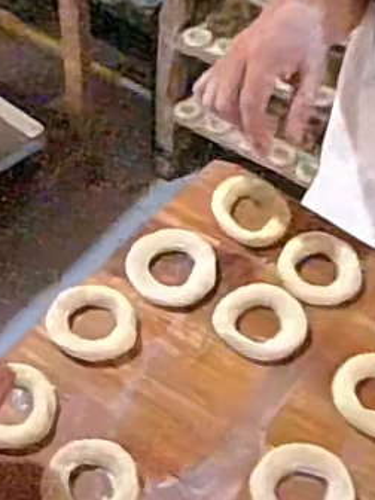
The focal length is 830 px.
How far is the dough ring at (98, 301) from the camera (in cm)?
73.6
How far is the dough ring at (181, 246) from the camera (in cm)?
76.9
